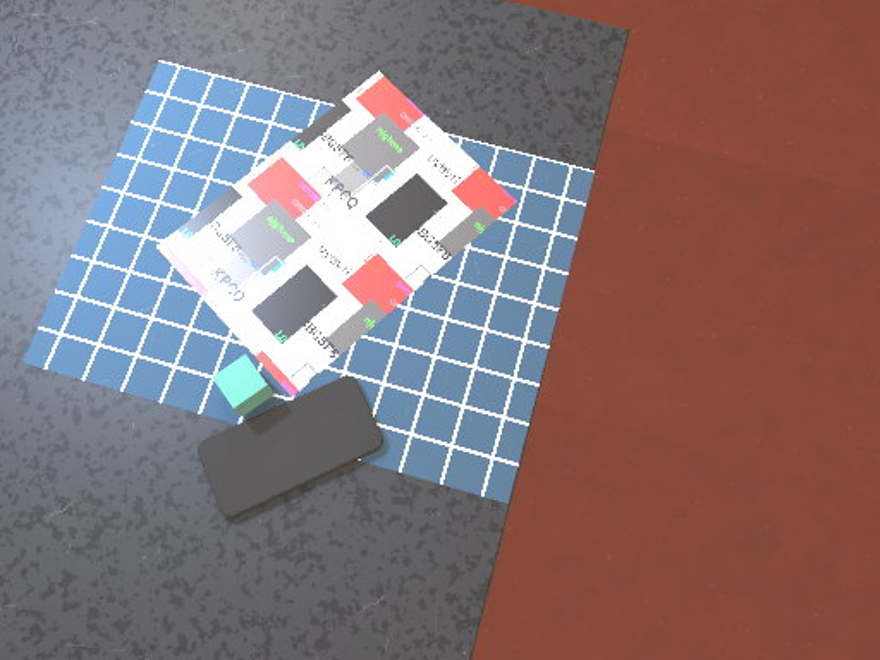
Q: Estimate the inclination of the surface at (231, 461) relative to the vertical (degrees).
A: 90
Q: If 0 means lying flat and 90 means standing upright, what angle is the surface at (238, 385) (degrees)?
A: 0
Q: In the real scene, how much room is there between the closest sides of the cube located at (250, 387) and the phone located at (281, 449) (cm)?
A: 0.7
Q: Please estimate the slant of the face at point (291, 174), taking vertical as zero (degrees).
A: 90
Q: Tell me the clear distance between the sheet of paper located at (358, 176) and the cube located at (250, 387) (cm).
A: 0.6
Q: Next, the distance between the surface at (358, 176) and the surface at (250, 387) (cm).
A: 25.0
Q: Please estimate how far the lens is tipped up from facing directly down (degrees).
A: 18
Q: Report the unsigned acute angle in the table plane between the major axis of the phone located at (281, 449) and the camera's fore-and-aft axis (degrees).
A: 65
